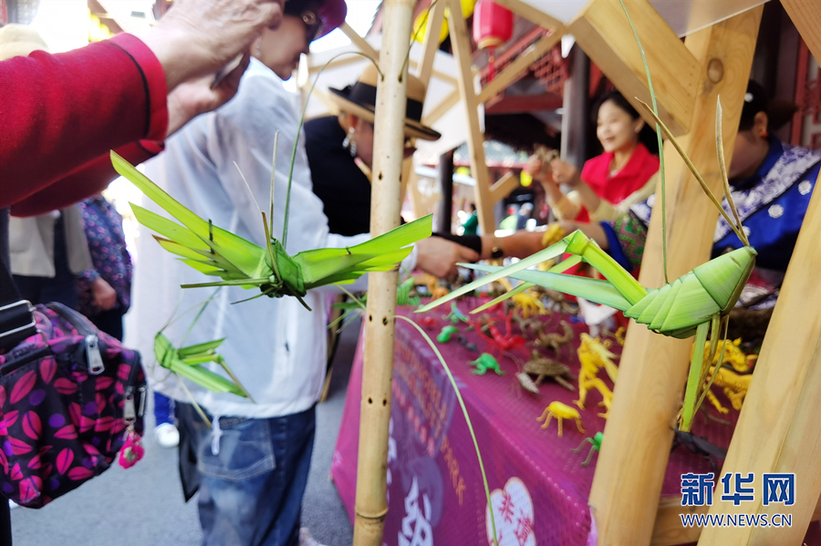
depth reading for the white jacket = 79.7cm
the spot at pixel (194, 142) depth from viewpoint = 77.1cm
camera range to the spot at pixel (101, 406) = 63.8cm
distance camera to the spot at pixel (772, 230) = 86.2cm
